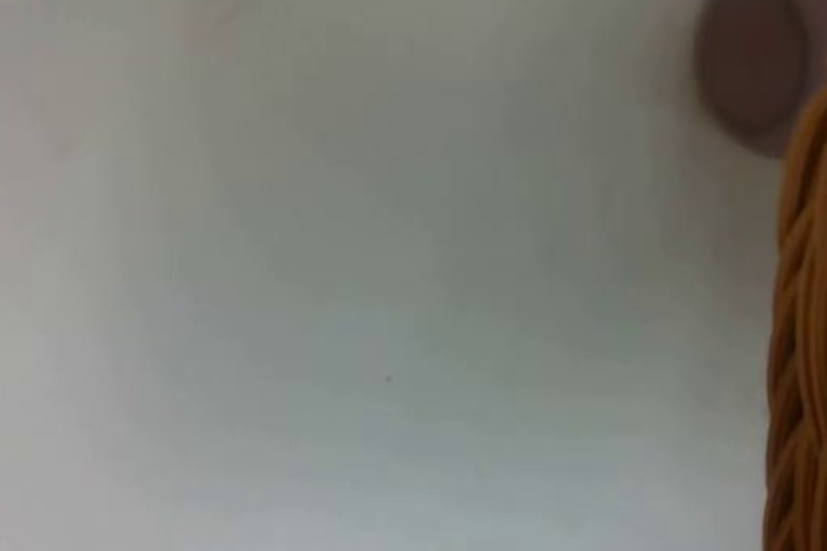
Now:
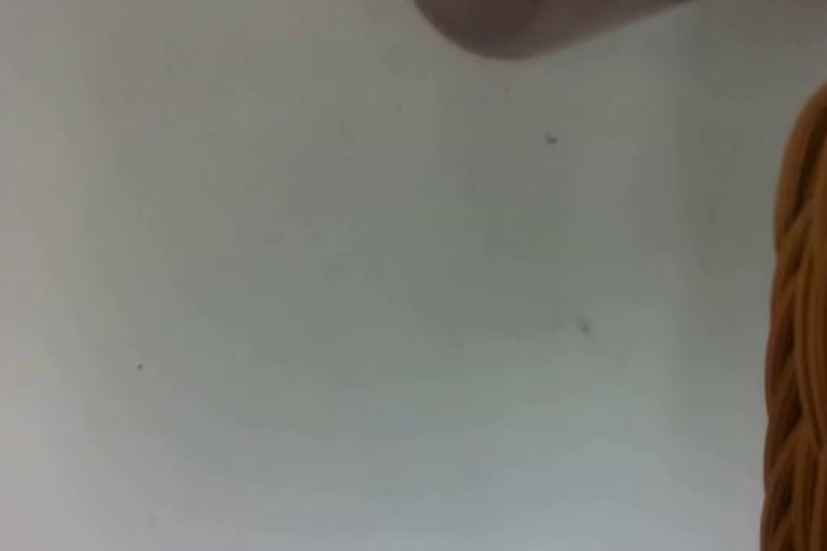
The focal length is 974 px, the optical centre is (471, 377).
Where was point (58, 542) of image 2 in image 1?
[286, 535]
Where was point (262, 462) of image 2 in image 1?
[471, 492]
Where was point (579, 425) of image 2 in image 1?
[743, 509]
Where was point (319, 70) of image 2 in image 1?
[597, 143]
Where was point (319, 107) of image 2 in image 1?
[590, 176]
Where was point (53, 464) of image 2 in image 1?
[298, 461]
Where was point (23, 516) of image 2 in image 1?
[262, 506]
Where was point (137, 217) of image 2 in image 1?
[419, 248]
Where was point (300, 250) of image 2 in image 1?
[545, 303]
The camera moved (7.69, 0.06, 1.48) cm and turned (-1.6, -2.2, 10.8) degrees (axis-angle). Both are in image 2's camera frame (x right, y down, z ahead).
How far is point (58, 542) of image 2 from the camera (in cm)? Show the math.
Match in image 1: (286, 535)
Lens distortion: small
With the camera's turn undone = (286, 535) rotated by (1.6, 2.2, -10.8) degrees = (355, 534)
Disparity in x = 355 - 58 = 297 px
Pixels from centre = 355 - 471 = -116 px
Depth = (focal length * move right - pixels from centre * move ahead) / disparity = (974 * 7.69 - (-116) * 1.48) / 297 = (7490.06 - (-171.68)) / 297 = 7661.74 / 297 = 25.8 cm
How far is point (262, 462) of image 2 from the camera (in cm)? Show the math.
Match in image 1: (471, 492)
Lens distortion: small
With the camera's turn undone = (471, 492) rotated by (1.6, 2.2, -10.8) degrees = (527, 459)
Disparity in x = 527 - 262 = 265 px
Pixels from centre = 527 - 471 = 56 px
Depth = (focal length * move right - pixels from centre * move ahead) / disparity = (974 * 7.69 - 56 * 1.48) / 265 = (7490.06 - 82.88) / 265 = 7407.18 / 265 = 28.0 cm
